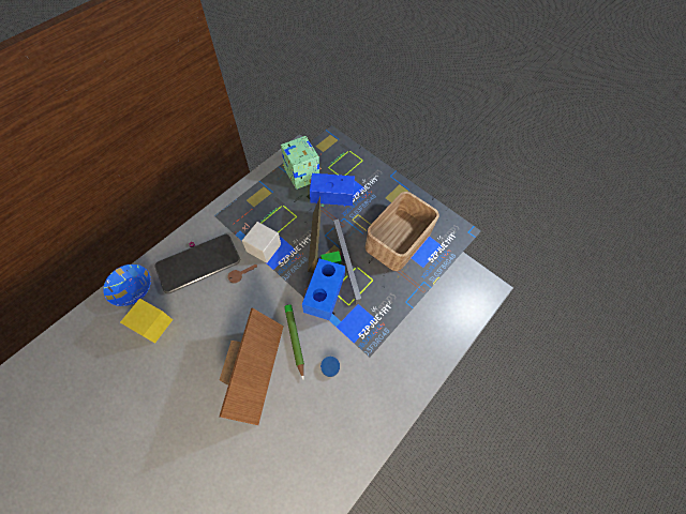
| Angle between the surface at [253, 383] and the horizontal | 61 degrees |
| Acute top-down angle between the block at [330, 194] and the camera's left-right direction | 4 degrees |
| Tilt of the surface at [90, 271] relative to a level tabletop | 90 degrees |
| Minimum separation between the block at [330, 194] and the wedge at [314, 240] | 2.5 centimeters |
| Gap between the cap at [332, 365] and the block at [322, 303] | 6.6 centimeters |
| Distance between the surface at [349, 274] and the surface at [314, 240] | 9.2 centimeters |
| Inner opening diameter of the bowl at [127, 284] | 7.9 centimeters |
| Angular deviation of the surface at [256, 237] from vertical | 90 degrees |
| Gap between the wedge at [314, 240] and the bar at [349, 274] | 2.8 centimeters |
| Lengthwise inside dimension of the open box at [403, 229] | 12.1 centimeters |
